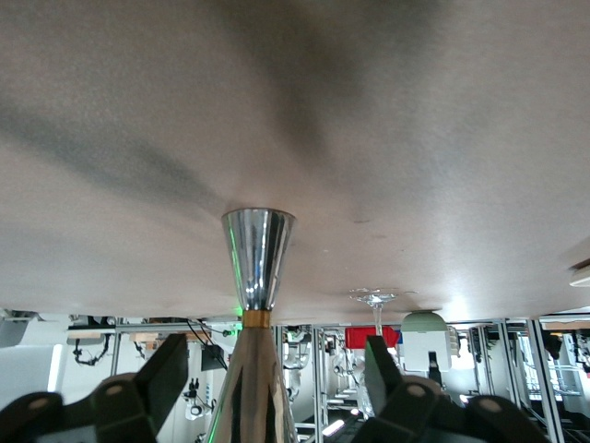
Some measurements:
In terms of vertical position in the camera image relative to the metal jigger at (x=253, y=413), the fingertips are further up.
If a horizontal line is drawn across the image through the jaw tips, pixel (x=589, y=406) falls below it.
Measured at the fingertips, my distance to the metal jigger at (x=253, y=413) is 0.024 metres.
